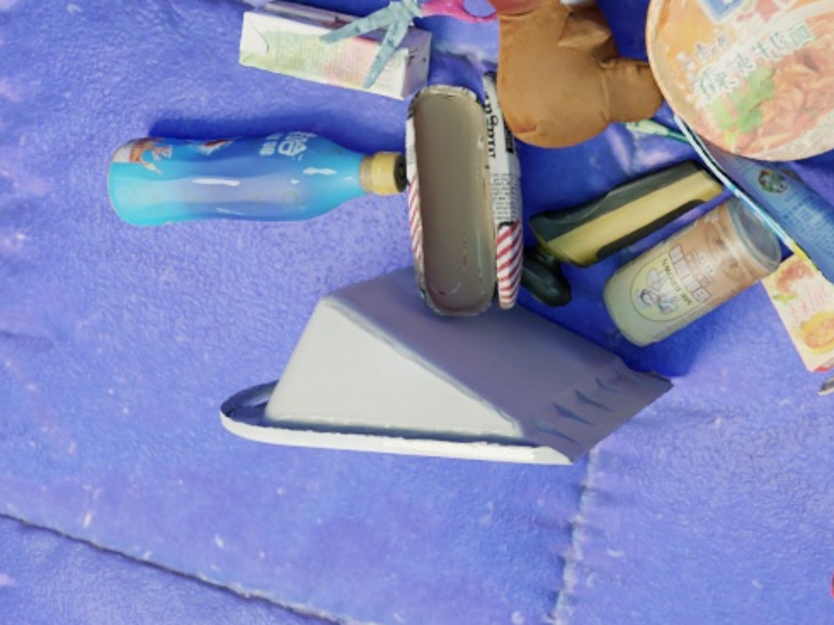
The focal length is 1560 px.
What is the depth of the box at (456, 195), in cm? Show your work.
Endpoints: (454, 86), (475, 314)
Actual span: about 15.4 cm
Apparent span = sqrt((475 - 454)^2 + (314 - 86)^2) = 229 px
Depth = focal length * actual span / apparent span = 1560 * 15.4 / 229 = 104.9 cm
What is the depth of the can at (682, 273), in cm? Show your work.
Endpoints: (614, 324), (767, 226)
Actual span: about 12.4 cm
Apparent span = sqrt((767 - 614)^2 + (324 - 226)^2) = 182 px
Depth = focal length * actual span / apparent span = 1560 * 12.4 / 182 = 106.3 cm
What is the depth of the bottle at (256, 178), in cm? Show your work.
Endpoints: (107, 182), (404, 171)
Actual span: about 21.4 cm
Apparent span = sqrt((404 - 107)^2 + (182 - 171)^2) = 297 px
Depth = focal length * actual span / apparent span = 1560 * 21.4 / 297 = 112.4 cm
